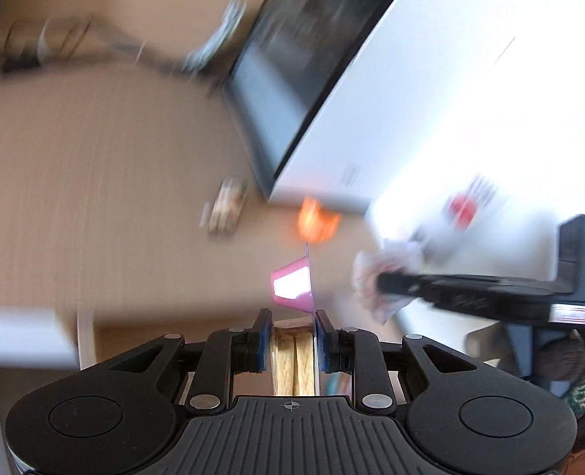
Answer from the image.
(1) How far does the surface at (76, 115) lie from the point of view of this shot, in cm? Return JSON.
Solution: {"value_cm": 36.6}
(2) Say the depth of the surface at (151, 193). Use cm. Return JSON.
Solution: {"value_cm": 35.3}
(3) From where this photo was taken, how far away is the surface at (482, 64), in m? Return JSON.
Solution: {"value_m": 0.269}
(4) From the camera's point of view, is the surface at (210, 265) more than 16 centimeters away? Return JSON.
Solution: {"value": true}
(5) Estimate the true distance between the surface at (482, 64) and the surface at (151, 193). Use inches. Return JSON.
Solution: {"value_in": 18.5}
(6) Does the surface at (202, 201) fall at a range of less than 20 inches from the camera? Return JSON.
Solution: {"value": true}
